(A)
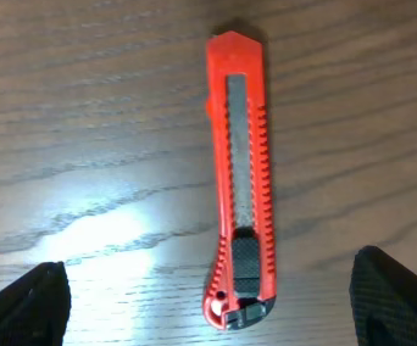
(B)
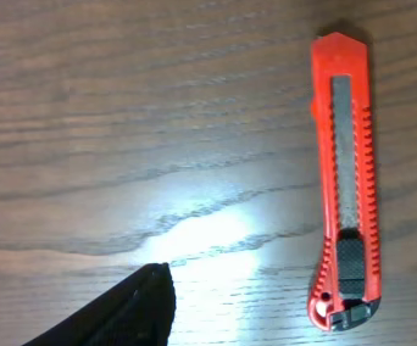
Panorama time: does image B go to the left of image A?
Yes.

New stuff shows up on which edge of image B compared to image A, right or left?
Left.

